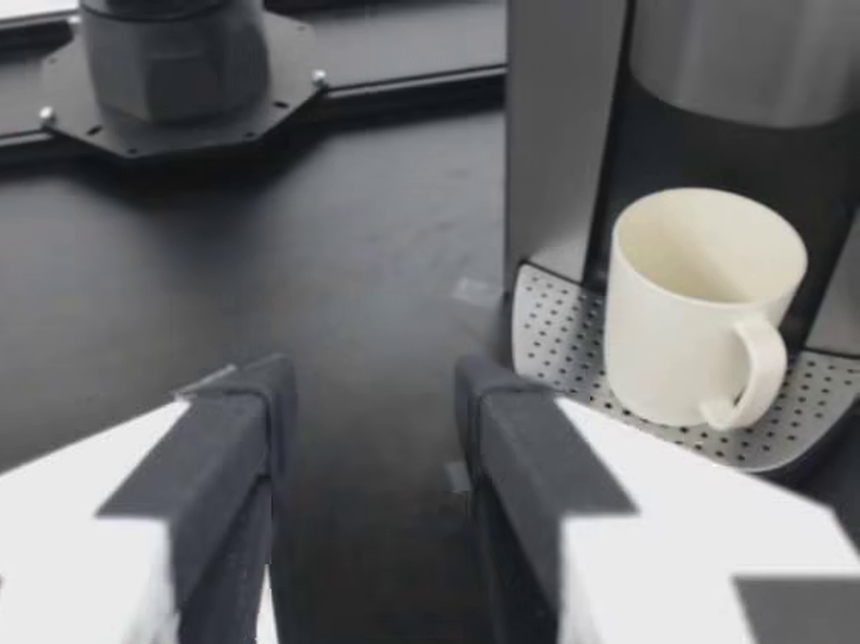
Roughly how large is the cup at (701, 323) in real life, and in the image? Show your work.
Actual size: about 10.8 cm
Edges: (690, 425), (716, 190)
Apparent size = sqrt((716 - 690)^2 + (425 - 190)^2) = 236 px
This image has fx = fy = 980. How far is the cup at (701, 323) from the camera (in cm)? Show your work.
Depth = focal length * actual size / apparent size = 980 * 10.8 / 236 = 44.8 cm
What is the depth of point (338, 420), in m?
0.51
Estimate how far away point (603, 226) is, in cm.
50.8
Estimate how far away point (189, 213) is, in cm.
62.9
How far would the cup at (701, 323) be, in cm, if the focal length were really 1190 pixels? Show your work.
Depth = focal length * actual size / apparent size = 1190 * 10.8 / 236 = 54.5 cm
